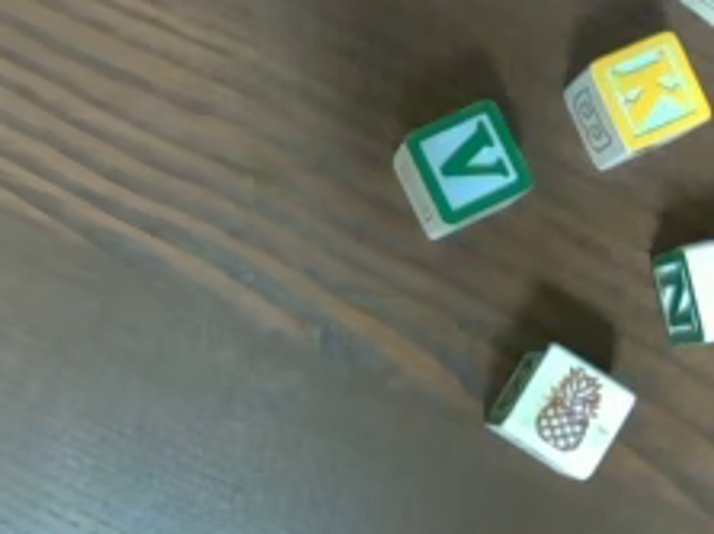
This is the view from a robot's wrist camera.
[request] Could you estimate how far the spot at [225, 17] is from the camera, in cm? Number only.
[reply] 33.8
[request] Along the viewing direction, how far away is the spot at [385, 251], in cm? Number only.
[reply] 33.4
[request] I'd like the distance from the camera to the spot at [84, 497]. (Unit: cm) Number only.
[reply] 31.8
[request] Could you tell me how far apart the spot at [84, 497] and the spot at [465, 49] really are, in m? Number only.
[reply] 0.187
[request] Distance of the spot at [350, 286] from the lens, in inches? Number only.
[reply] 13.1
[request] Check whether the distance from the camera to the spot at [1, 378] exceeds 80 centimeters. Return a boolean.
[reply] false
